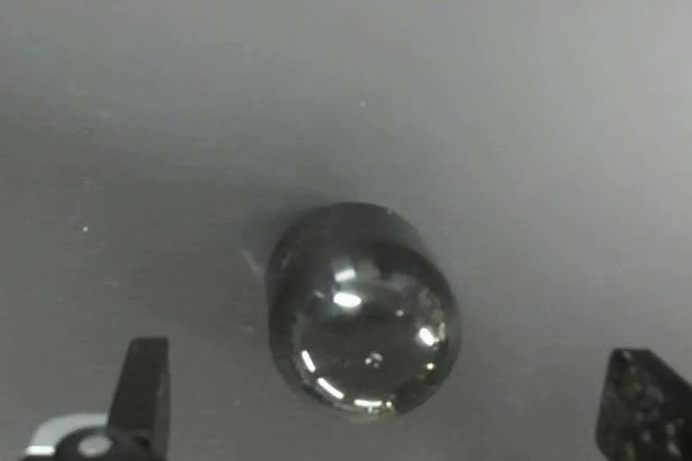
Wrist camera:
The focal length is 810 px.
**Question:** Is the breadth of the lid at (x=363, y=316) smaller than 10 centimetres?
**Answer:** yes

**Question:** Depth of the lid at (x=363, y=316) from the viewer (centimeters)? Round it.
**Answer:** 21

